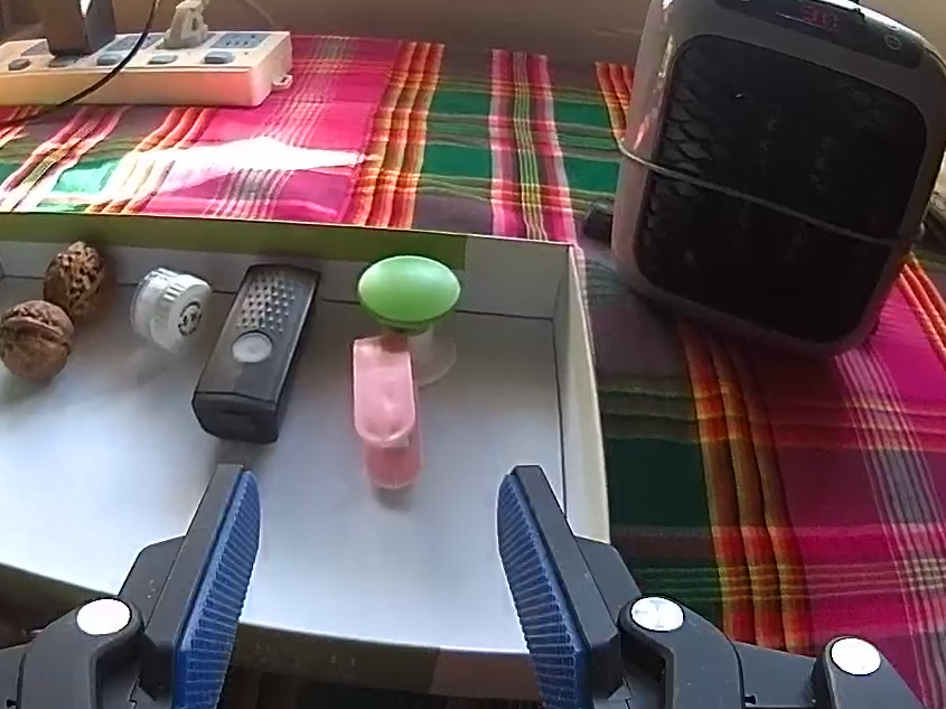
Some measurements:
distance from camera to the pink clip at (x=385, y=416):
190 millimeters
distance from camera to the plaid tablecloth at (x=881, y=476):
191 millimeters
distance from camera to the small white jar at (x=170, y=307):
223 millimeters
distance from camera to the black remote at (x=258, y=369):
205 millimeters
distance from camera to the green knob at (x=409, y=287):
218 millimeters
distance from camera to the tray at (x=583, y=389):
191 millimeters
